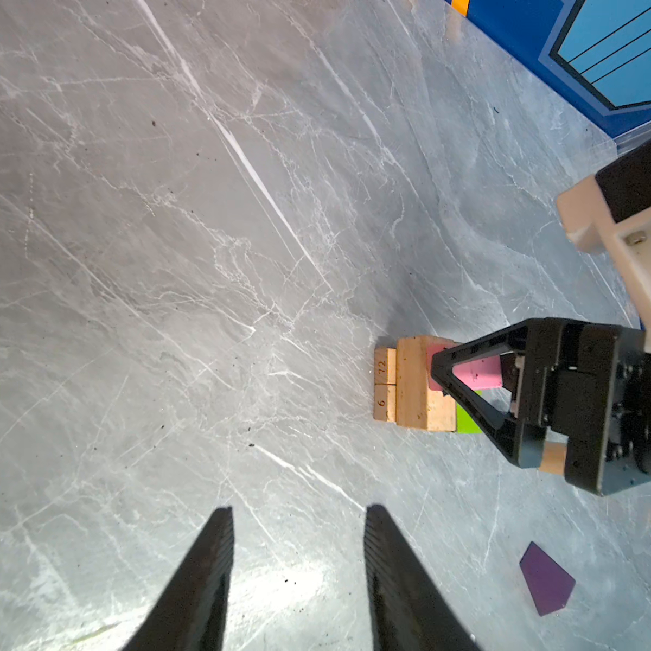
Q1. How far left or right should I steer the arm to line up with the purple peaked block (centimetres)? Round it.
A1. 23 cm right

Q2. How far from the camera would you say the purple peaked block is (centimetres)? Round it.
A2. About 33 cm

Q3. Estimate the vertical offset, in the gripper frame, from the end-effector axis to the purple peaked block. Give it in centimetres. Round it.
A3. 27 cm down

